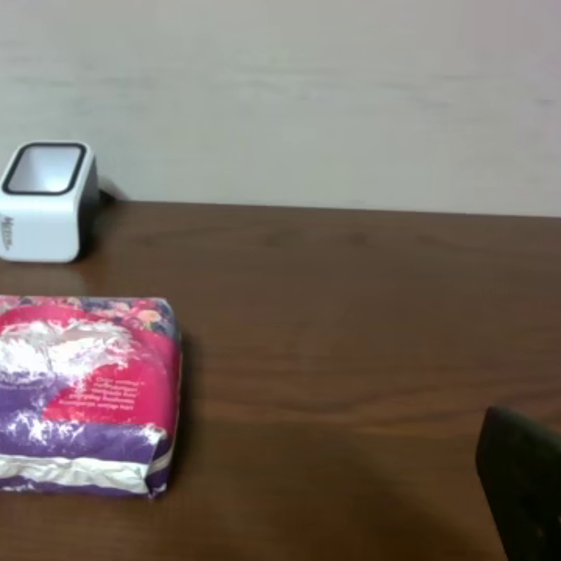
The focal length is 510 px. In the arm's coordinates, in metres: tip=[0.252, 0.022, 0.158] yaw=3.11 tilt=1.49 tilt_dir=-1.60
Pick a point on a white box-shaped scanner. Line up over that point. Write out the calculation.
White box-shaped scanner: at (45, 197)
Where the gripper would land: below the image
Gap right in the image ~ -0.158 m
Gap up in the image ~ 0.381 m
Image right, in the arm's axes = (cos(yaw), sin(yaw)) = (cos(3.11), sin(3.11)) = (-1.000, 0.032)
Image up, in the arm's axes = (-sin(yaw), cos(yaw)) = (-0.032, -1.000)
Move = gap right * image right + gap up * image up = -0.158 * (-1.000, 0.032) + 0.381 * (-0.032, -1.000) = (0.146, -0.386) m
Target = tip + move = (0.252, 0.022) + (0.146, -0.386) = (0.398, -0.364) m
Distance to move = sqrt(0.146**2 + (-0.386)**2) = 0.413 m
Lined up to begin with (within 0.02 m)? 0.413 >= 0.02, so no
